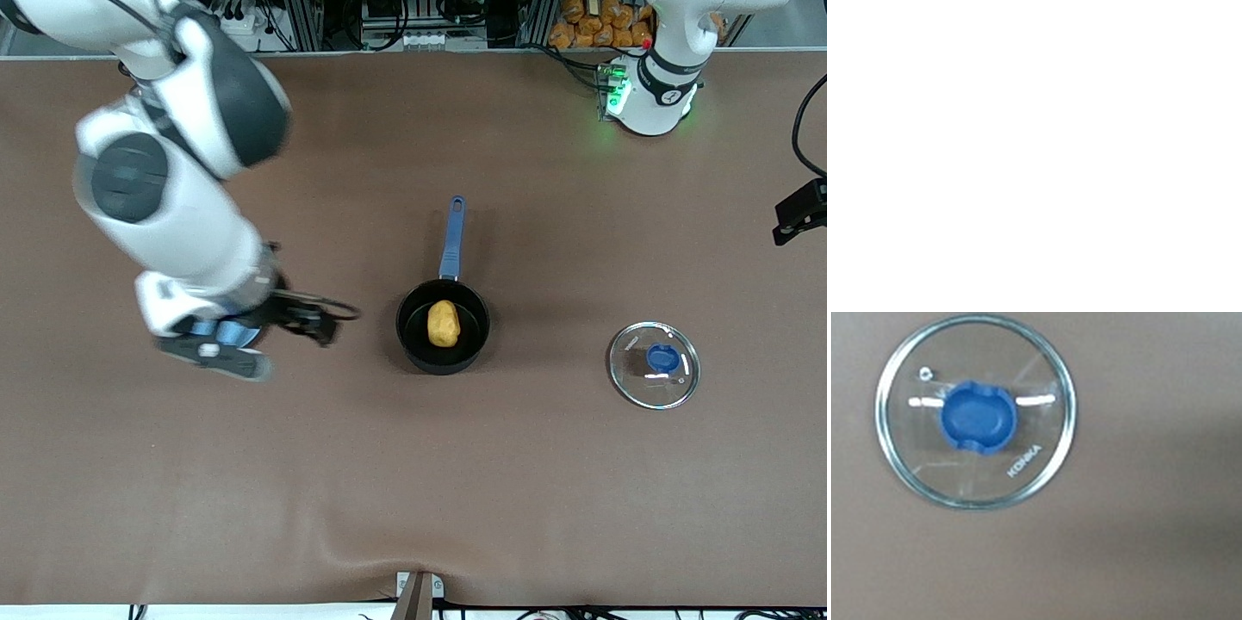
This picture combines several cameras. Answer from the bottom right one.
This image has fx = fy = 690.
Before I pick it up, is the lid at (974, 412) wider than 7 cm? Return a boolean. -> true
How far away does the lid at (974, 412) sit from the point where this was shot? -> 21.3 in
